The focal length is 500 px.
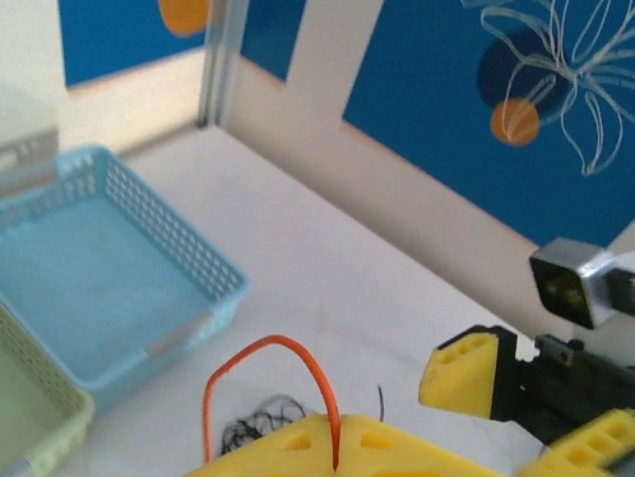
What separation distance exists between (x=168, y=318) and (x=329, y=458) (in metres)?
0.555

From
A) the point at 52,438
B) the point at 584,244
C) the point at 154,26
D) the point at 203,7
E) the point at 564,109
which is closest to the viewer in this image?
the point at 584,244

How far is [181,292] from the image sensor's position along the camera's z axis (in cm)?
62.4

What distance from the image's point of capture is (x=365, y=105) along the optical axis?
74.7 cm

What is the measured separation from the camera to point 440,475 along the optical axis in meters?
0.069

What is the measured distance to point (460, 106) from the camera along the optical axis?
2.187 ft

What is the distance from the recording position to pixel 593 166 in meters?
0.606

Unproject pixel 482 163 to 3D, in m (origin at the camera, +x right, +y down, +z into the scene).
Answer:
(0.227, -0.102, 0.686)

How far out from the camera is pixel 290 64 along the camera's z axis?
789 mm

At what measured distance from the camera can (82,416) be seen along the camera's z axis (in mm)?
418

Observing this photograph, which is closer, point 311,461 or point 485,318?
point 311,461

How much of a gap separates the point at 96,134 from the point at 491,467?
27.13 inches

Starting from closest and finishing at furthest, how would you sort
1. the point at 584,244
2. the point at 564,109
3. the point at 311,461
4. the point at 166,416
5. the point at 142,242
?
the point at 311,461 → the point at 584,244 → the point at 166,416 → the point at 564,109 → the point at 142,242

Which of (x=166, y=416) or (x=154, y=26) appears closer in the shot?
(x=166, y=416)

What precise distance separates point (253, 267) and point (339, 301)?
0.421ft

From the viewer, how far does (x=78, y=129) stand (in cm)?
69.8

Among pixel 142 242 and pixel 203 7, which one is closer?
pixel 142 242

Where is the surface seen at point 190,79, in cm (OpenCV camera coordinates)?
(-20.8, -26.0, 83.5)

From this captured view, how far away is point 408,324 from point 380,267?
0.105 metres

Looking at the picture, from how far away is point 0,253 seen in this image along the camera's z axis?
59.2cm

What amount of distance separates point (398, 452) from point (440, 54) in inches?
25.74

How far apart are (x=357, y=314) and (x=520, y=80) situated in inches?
14.23

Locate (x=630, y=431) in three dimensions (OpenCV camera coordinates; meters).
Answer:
(0.140, 0.086, 0.216)
